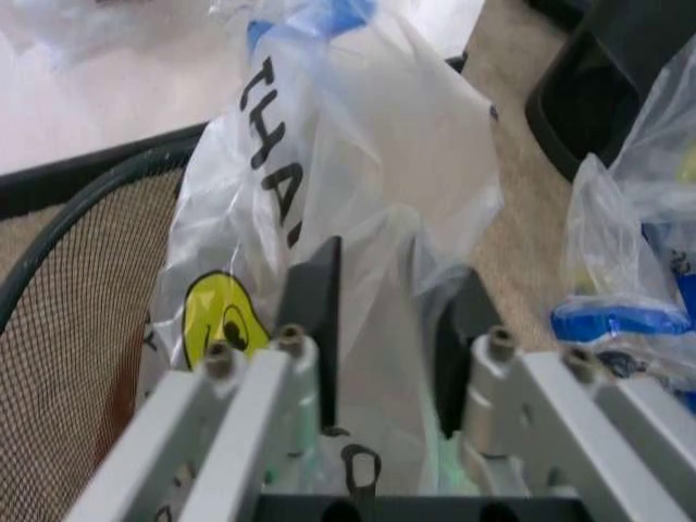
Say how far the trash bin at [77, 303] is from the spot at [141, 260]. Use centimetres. 7.8 centimetres
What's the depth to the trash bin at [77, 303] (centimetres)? 41.5 centimetres
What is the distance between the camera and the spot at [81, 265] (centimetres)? 43.3 centimetres
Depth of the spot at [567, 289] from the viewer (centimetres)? 56.7 centimetres
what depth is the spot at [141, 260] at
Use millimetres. 462 millimetres
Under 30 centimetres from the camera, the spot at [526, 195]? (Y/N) N
